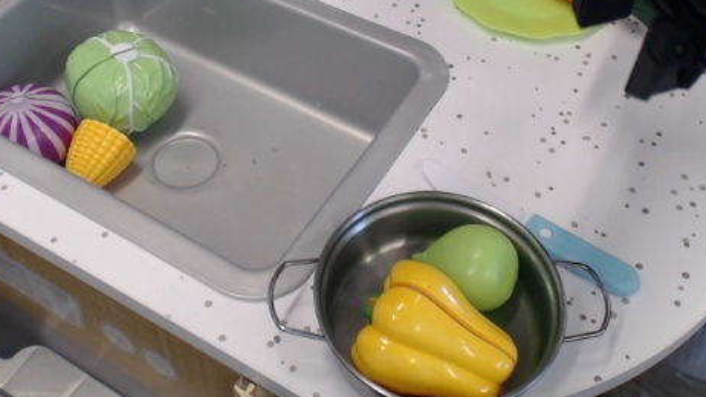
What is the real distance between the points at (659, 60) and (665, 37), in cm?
1.2
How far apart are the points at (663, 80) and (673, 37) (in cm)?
4.0
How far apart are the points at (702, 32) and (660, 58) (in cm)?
1.8
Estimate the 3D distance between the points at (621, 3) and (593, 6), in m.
0.015
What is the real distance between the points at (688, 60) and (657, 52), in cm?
1.3
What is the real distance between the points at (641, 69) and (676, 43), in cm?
2.8
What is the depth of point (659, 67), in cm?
37.4
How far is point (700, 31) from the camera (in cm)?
36.1
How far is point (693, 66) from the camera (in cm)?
39.1
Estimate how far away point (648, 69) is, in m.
0.381
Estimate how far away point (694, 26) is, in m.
0.359
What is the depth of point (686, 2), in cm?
37.5
